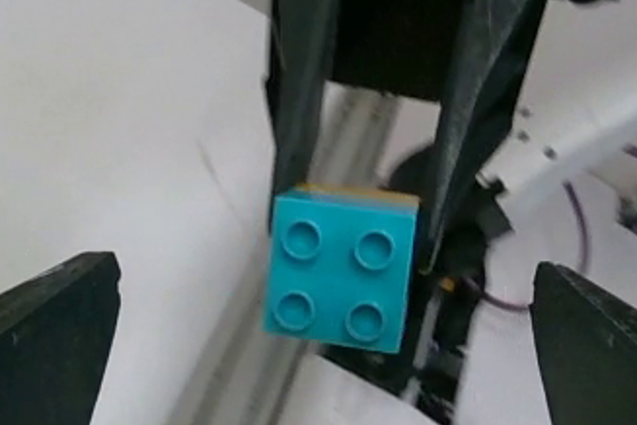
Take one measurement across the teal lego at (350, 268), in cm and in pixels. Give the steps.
True size ≈ 3.1 cm
Opposite edges: (270, 260), (410, 275)
Size in pixels = √((410 − 270)² + (275 − 260)²) = 141 px
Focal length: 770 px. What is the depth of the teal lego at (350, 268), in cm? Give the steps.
Distance from the camera = focal length × true size / size in pixels = 770 × 3.1 / 141 = 16.9 cm
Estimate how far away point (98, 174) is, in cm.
57.7
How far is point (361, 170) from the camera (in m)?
0.733
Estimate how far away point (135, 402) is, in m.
0.479
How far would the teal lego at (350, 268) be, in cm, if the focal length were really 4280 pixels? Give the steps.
Distance from the camera = focal length × true size / size in pixels = 4280 × 3.1 / 141 = 94.1 cm
